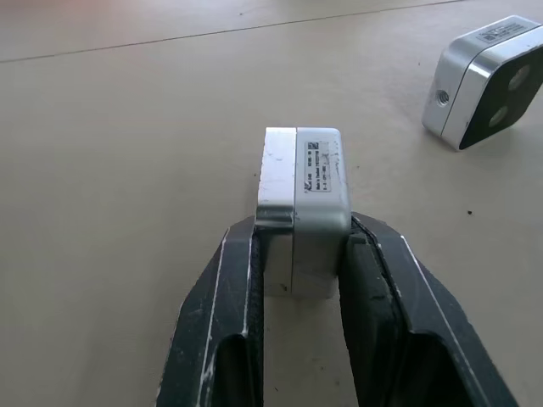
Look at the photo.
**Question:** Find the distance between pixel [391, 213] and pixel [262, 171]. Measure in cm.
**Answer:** 5.8cm

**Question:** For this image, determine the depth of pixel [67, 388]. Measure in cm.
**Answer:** 9.2cm

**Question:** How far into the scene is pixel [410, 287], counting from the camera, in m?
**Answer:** 0.061m

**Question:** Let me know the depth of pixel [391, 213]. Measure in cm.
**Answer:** 12.3cm

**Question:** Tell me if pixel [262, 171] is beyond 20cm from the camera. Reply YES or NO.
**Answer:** NO

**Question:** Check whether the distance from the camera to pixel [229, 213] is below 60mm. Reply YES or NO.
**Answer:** NO

